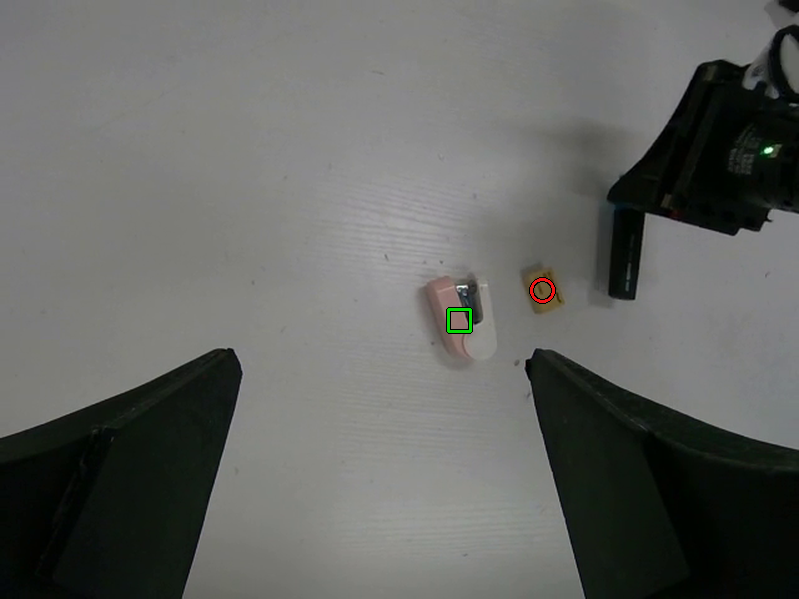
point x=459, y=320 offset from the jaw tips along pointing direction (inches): 5.2
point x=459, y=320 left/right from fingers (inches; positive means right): 1.9
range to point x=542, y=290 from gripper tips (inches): 10.3
